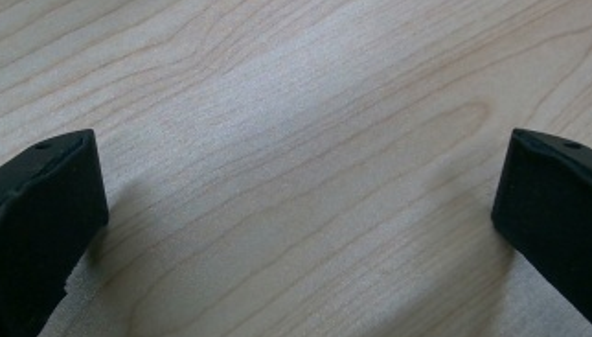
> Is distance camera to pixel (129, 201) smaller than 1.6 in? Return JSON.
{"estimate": false}
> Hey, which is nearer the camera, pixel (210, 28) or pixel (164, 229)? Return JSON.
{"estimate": "pixel (164, 229)"}
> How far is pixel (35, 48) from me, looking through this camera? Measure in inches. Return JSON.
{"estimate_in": 4.3}
